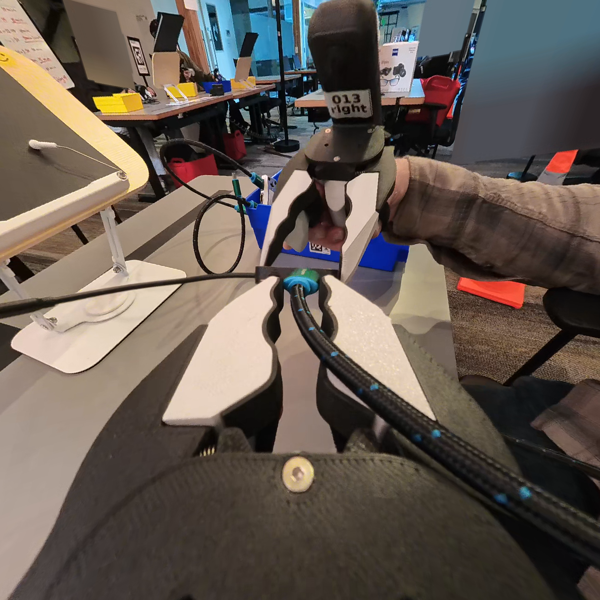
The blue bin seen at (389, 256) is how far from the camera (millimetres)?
421 millimetres

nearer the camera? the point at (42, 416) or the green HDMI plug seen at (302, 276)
the green HDMI plug seen at (302, 276)

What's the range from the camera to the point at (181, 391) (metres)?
0.069 metres

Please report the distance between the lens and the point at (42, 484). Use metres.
0.244 metres

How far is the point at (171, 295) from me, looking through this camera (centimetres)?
43.3 centimetres

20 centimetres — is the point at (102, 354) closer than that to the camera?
no

